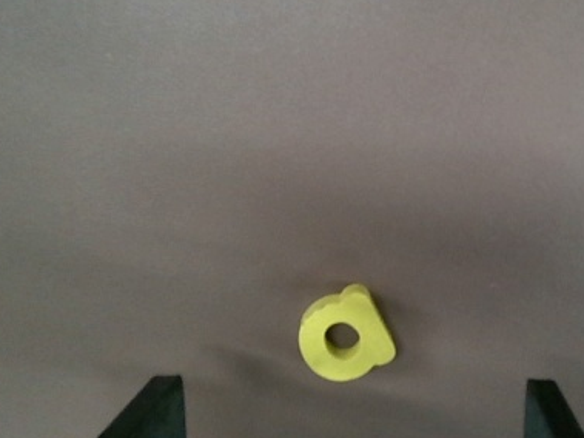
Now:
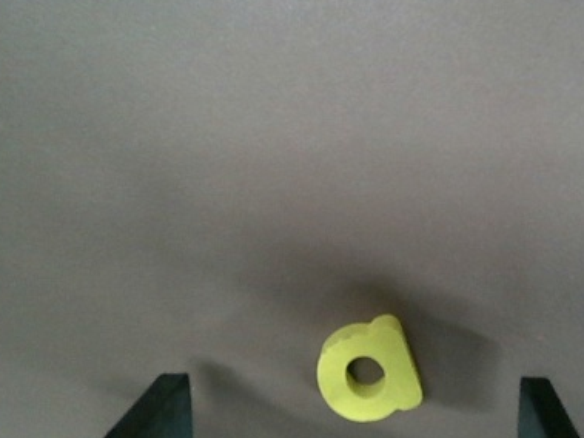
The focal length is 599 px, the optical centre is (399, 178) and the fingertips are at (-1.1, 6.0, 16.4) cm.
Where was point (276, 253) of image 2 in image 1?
[251, 242]
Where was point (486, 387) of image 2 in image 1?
[451, 337]
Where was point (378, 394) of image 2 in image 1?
[355, 354]
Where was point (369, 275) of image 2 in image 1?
[335, 250]
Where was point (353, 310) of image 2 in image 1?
[326, 283]
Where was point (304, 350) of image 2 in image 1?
[285, 323]
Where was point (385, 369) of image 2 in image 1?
[360, 331]
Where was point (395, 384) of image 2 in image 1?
[369, 344]
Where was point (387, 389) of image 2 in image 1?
[363, 349]
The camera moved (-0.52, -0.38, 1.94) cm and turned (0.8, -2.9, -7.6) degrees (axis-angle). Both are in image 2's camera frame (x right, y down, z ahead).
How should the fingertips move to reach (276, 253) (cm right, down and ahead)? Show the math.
In image 1: (251, 242)
Lens distortion: small
Corrected for the turn = (251, 242) rotated by (-0.8, 2.9, 7.6) degrees = (275, 232)
Disparity in y = 232 - 253 = -21 px
Pixels from centre = 232 - 178 = 54 px
Depth = (focal length * move down - pixels from centre * move ahead) / disparity = (599 * (-0.38) - 54 * 1.94) / (-21) = (-227.62 - 104.76) / (-21) = -332.38 / (-21) = 15.8 cm
Right of the camera = (x - centre x) * depth / focal length = (276 - 399) * 15.8 / 599 = -3.2 cm
Down from the camera = (y - centre y) * depth / focal length = (253 - 178) * 15.8 / 599 = 2.0 cm
From the fingertips = (right, down, depth) - fingertips = (-3.2, 2.0, 15.8) - (-1.1, 6.0, 16.4) = (-2.1, -4.0, -0.6) cm
Between the fingers? no
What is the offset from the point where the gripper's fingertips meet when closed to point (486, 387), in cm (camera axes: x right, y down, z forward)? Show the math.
In image 1: (451, 337)
Lens distortion: small
Corrected for the turn = (451, 337) rotated by (-0.8, 2.9, 7.6) degrees = (460, 354)
Disparity in y = 354 - 387 = -33 px
Pixels from centre = 354 - 178 = 176 px
Depth = (focal length * move down - pixels from centre * move ahead) / disparity = (599 * (-0.38) - 176 * 1.94) / (-33) = (-227.62 - 341.44) / (-33) = -569.06 / (-33) = 17.2 cm
Right of the camera = (x - centre x) * depth / focal length = (486 - 399) * 17.2 / 599 = 2.5 cm
Down from the camera = (y - centre y) * depth / focal length = (387 - 178) * 17.2 / 599 = 6.0 cm
From the fingertips = (right, down, depth) - fingertips = (2.5, 6.0, 17.2) - (-1.1, 6.0, 16.4) = (3.6, 0.0, 0.8) cm
Between the fingers? maybe
